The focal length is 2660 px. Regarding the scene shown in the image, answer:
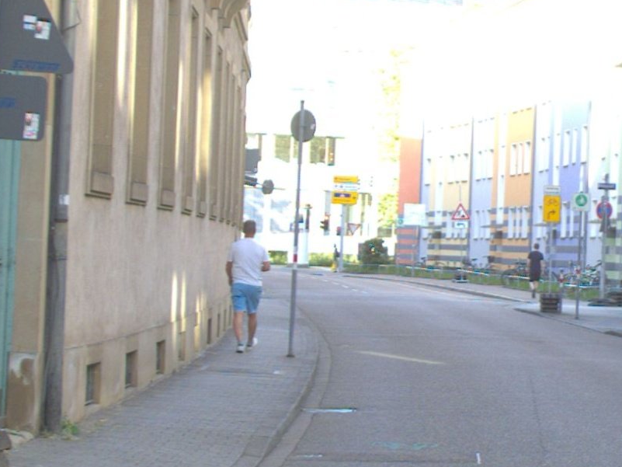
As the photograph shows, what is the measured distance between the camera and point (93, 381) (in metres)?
19.6

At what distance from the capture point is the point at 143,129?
22.4m

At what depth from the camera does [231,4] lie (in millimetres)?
31713

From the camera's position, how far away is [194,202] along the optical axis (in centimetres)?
2719

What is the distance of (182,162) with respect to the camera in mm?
25823

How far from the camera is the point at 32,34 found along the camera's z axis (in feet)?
44.7

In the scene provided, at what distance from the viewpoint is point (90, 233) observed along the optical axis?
1944cm

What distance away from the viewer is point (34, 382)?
1890 centimetres

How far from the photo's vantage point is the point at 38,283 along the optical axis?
1895 cm
